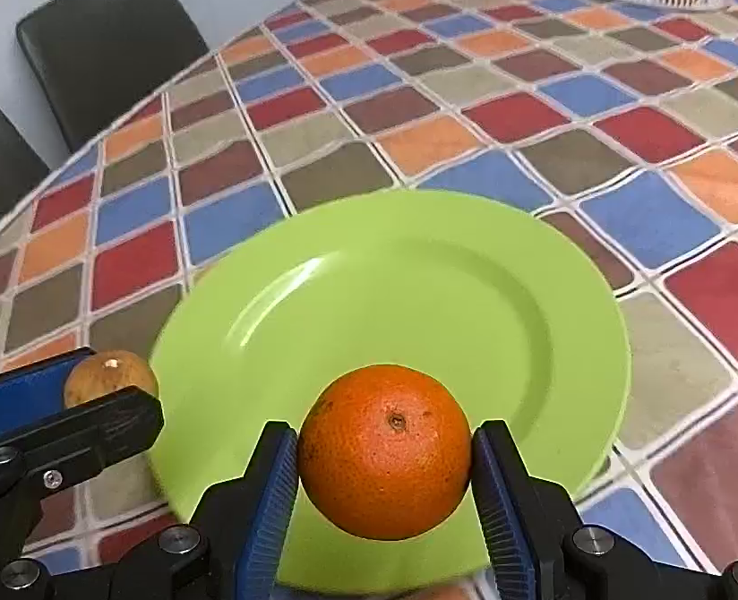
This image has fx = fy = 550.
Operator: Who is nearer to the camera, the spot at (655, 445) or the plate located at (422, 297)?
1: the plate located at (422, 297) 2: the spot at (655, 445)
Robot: 2
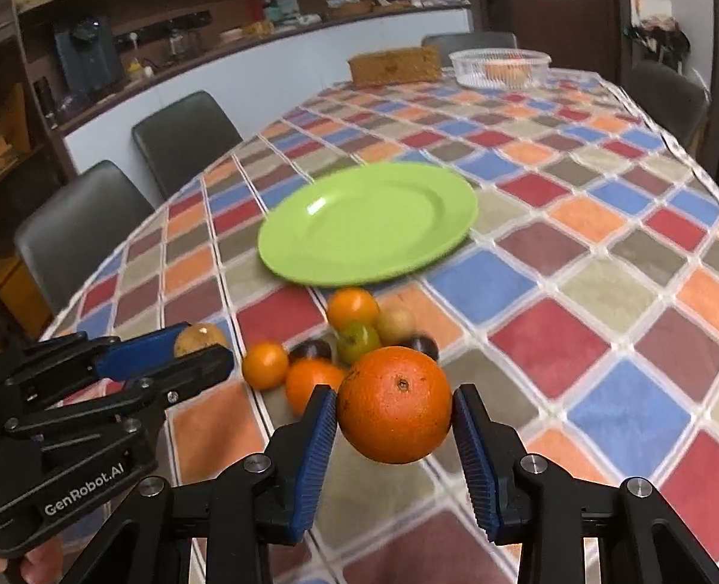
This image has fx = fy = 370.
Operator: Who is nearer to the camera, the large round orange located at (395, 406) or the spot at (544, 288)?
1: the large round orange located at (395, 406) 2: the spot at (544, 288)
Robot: 1
